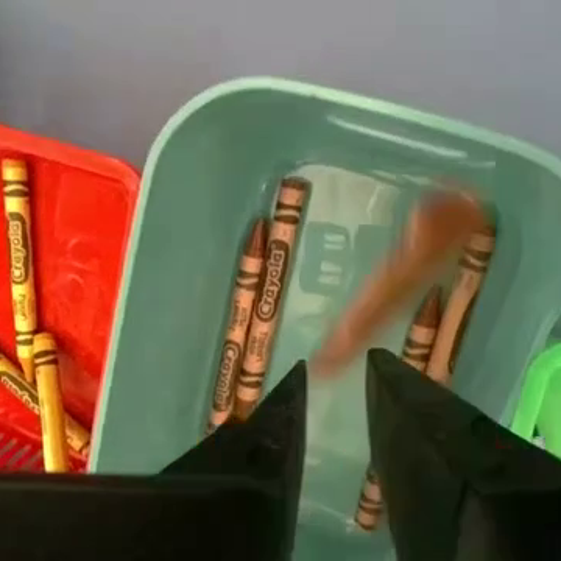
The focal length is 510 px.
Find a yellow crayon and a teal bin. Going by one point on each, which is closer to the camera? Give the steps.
Yellow crayon: at (13, 165), depth ≈ 19.1 cm
Teal bin: at (262, 130), depth ≈ 13.5 cm
Comparison: 13.5 < 19.1
Closer to the camera: teal bin
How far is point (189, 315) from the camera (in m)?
0.16
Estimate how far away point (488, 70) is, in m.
0.15
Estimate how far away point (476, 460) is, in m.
0.06
